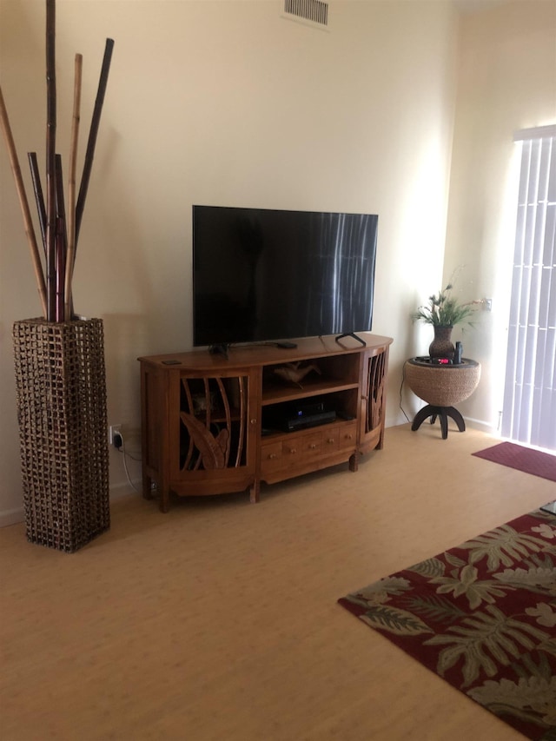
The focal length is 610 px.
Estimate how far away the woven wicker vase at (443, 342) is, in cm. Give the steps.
Opposite edges: (441, 325), (441, 359)
Actual size ≈ 23.6 cm
Size in pixels = 359 − 325 = 34 px
Distance from the camera = focal length × actual size ÷ size in pixels = 610 × 23.6 ÷ 34 = 423.4 cm
